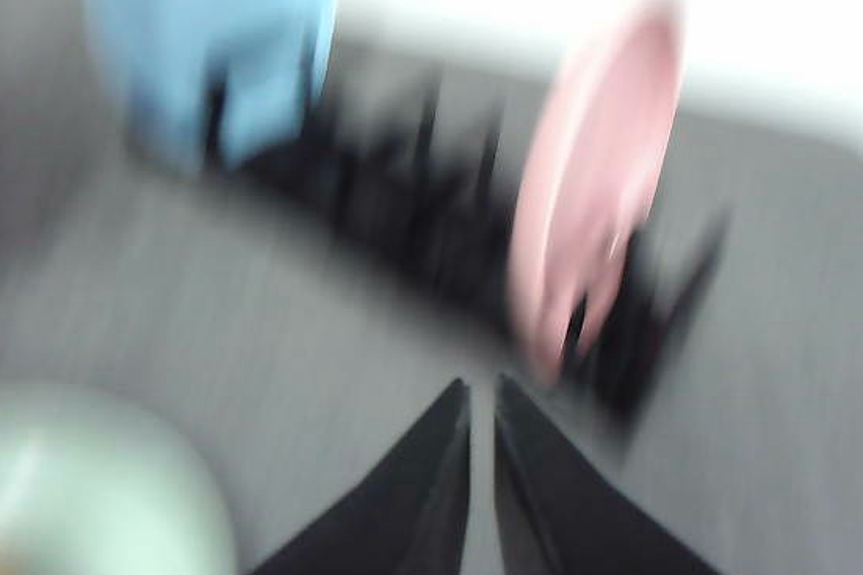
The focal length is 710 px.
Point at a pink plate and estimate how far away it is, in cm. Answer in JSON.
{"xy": [597, 151], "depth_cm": 44.1}
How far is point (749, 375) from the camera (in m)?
0.462
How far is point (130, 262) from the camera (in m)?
0.436
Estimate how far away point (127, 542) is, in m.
0.294
